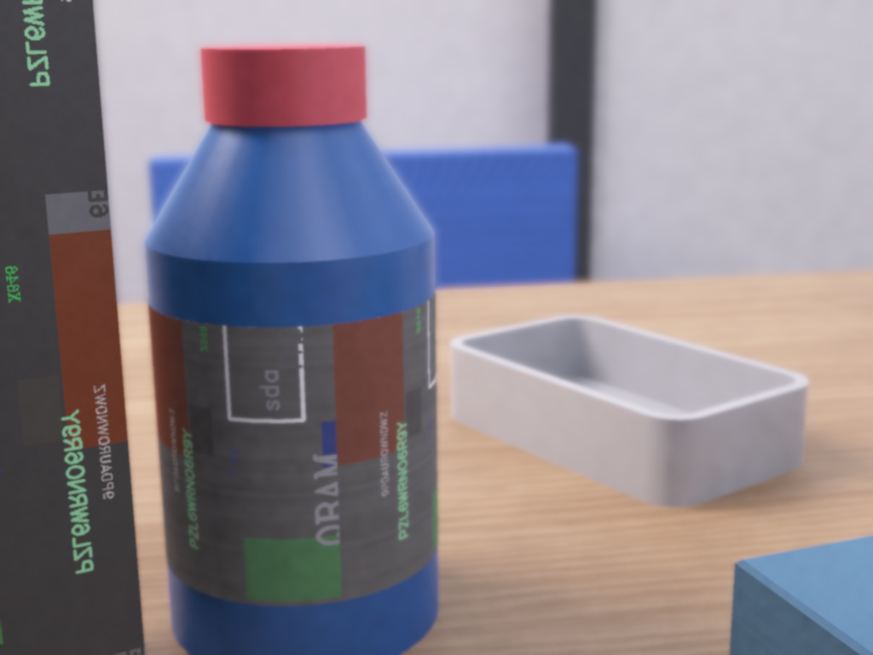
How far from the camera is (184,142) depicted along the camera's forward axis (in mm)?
2726

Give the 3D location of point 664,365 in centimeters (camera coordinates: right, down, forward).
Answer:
(6.9, 1.1, 35.9)

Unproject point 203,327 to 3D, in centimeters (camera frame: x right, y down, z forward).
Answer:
(-4.0, 0.0, 20.5)

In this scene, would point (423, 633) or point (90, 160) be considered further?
point (423, 633)

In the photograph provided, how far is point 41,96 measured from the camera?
153 mm

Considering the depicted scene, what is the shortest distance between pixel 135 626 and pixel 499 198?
71.26 inches

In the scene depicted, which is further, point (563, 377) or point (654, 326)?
point (654, 326)

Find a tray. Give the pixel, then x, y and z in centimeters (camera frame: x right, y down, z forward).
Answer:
(624, 430), at (4.7, 2.6, 29.9)

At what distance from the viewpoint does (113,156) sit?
2.743 metres

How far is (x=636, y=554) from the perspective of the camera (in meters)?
0.268

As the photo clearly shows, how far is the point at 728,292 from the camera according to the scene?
51.9 cm

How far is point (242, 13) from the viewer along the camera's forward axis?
2.644 metres

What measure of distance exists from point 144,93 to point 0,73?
267.0 centimetres

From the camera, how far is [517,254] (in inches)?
78.34

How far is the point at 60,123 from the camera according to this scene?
155 millimetres

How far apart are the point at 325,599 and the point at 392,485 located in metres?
0.024

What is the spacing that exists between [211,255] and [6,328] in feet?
0.164

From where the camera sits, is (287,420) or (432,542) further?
(432,542)
